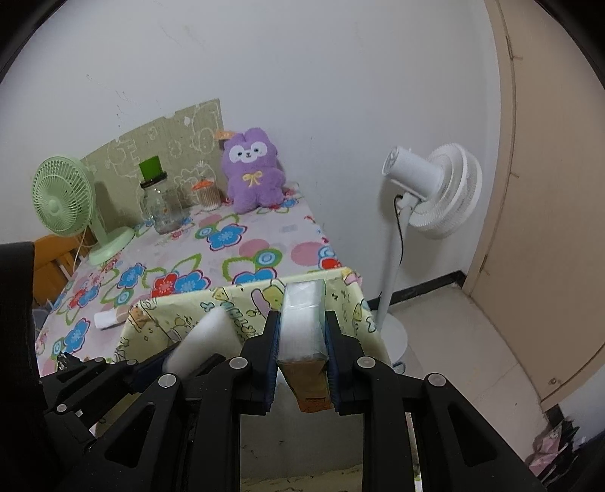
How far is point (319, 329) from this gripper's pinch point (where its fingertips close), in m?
0.027

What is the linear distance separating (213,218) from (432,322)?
3.621 feet

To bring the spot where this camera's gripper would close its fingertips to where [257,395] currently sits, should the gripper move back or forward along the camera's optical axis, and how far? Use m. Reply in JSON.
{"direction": "back", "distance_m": 0.062}

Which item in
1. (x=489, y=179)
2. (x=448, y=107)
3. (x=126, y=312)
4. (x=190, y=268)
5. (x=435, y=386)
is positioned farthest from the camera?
(x=489, y=179)

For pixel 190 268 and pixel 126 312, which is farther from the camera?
pixel 190 268

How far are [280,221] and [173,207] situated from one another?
27.0 centimetres

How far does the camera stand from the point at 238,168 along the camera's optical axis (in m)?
0.492

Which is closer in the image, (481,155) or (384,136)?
(384,136)

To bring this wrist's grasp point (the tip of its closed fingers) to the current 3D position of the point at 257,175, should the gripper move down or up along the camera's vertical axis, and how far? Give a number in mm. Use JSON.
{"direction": "up", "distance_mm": 225}

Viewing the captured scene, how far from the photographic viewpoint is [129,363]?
0.354 ft

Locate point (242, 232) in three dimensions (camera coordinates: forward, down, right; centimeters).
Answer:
(44.7, -5.2, -11.4)

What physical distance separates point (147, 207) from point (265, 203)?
29.2 cm

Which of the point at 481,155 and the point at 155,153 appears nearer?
the point at 155,153

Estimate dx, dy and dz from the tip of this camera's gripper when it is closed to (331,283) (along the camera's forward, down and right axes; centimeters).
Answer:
(5.2, -1.8, 2.3)

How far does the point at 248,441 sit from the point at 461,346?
1.137m

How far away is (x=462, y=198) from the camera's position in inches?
17.29

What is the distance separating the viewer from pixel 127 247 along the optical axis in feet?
1.627

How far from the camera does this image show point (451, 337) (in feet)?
3.077

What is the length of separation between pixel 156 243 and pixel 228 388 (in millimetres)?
526

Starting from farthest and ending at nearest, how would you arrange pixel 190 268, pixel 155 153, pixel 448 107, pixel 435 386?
pixel 448 107
pixel 155 153
pixel 190 268
pixel 435 386

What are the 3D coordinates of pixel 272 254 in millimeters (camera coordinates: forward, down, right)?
(376, -8, -45)

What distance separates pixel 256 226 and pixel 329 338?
39.2 cm

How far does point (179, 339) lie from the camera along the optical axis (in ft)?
0.655

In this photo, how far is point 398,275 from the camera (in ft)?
3.330

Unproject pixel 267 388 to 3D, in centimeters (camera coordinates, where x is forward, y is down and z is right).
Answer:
(7.1, 4.4, -1.1)

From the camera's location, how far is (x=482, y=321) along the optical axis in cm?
94.9

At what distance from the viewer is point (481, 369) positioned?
29.49 inches
